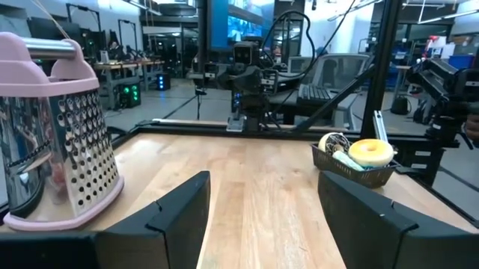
the yellow doughnut at (371, 152) left-right relation to gripper: Right
the basket at (373, 178) gripper-relative location: 247 mm to the right; 184 mm down; 322 mm forward
tool tip to the yellow doughnut at (371, 152) along axis: 344 mm
